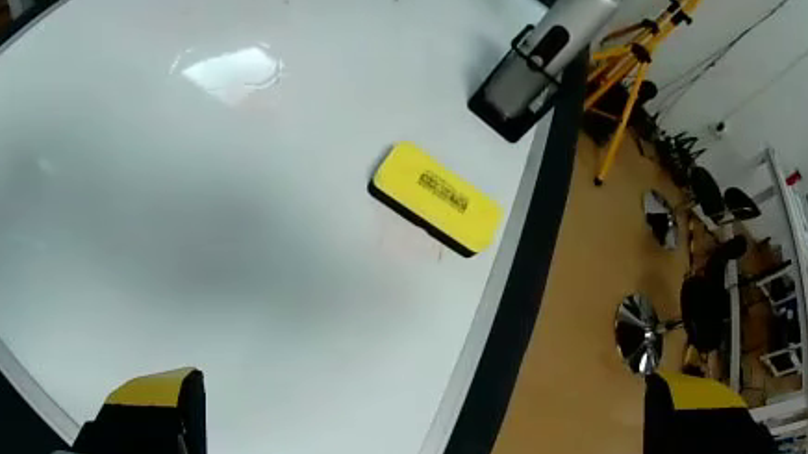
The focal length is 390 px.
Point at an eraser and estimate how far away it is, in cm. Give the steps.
Position in the image: (438, 199)
Opposite edges: (380, 160), (493, 240)
Apparent span = sqrt((493 - 380)^2 + (240 - 160)^2) = 138 px
Physical span: about 11.5 cm
Depth = focal length * physical span / apparent span = 390 * 11.5 / 138 = 32.5 cm
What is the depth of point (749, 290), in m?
2.05
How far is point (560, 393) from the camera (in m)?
1.20
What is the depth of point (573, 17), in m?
0.31
